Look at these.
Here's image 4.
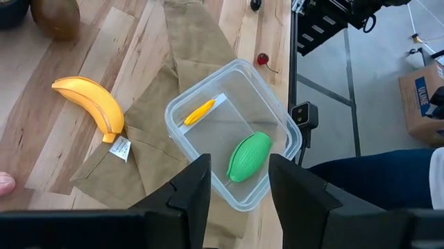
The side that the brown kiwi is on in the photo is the left.
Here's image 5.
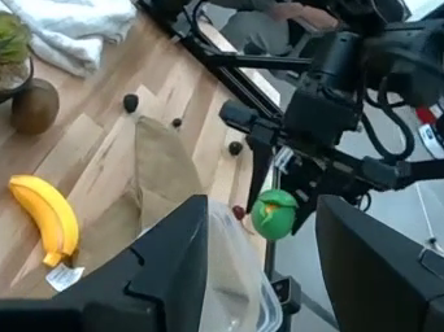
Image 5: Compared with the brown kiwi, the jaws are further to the right in the image.
